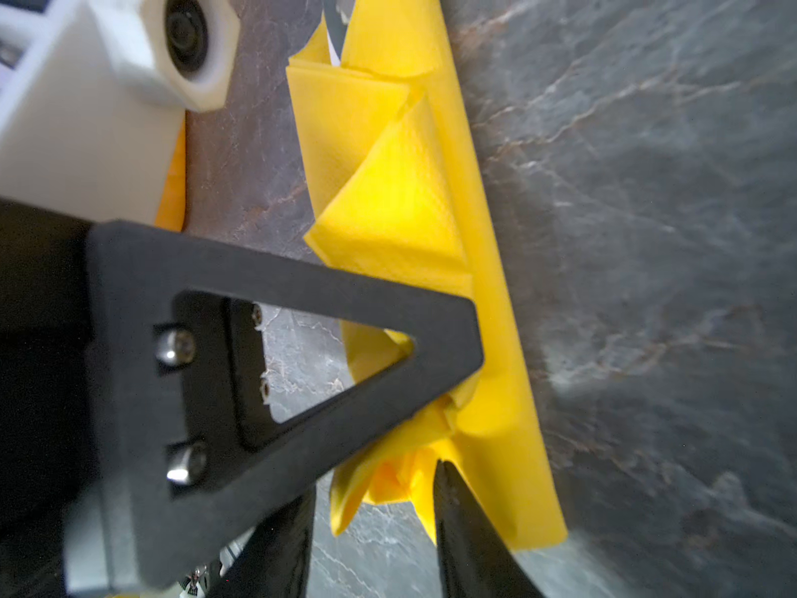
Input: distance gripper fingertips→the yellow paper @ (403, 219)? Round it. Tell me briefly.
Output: Estimated at 3in.
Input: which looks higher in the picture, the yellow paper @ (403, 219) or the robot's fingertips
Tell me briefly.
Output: The yellow paper @ (403, 219) is higher in the picture.
